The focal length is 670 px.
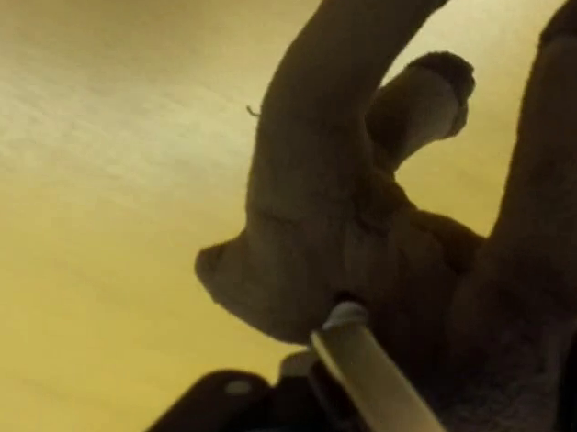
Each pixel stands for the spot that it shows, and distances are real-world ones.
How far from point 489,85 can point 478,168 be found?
55 mm

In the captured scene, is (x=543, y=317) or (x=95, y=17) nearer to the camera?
(x=543, y=317)

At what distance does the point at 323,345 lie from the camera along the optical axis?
0.400ft

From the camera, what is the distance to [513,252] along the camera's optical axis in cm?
12.2

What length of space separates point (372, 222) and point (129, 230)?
12.29 inches

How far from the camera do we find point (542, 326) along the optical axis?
120mm

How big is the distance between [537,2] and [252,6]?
13.9cm

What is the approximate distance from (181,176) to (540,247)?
0.991 feet

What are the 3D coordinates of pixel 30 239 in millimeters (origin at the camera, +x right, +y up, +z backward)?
(-162, -15, -434)

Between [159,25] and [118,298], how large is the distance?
0.21 metres

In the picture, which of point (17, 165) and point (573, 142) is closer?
point (573, 142)

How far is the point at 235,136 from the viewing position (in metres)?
0.38

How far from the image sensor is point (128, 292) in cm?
46.7

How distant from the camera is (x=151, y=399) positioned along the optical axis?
55.5cm

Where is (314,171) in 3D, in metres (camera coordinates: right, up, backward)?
(0.005, 0.009, -0.136)

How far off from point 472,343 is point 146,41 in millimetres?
267

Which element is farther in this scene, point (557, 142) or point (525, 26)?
point (525, 26)

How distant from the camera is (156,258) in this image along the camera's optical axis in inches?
17.52

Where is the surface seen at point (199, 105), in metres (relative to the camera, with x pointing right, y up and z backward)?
(-0.047, 0.060, -0.368)

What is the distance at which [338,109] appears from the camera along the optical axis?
0.436 feet

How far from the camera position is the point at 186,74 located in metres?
0.36
